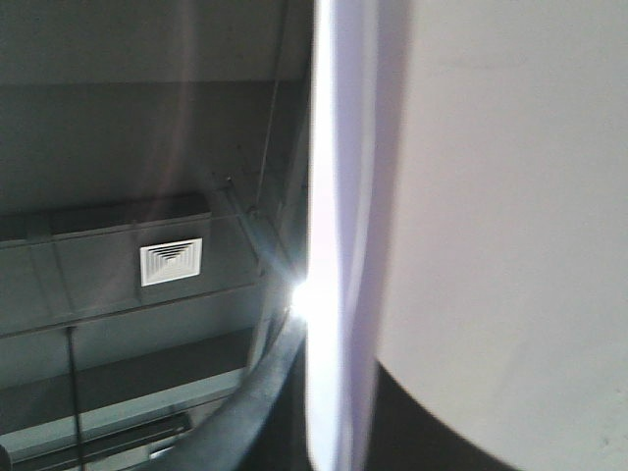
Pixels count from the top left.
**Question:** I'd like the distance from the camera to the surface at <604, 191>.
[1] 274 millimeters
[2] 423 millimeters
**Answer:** 1

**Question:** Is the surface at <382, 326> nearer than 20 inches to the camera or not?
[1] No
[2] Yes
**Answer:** 2

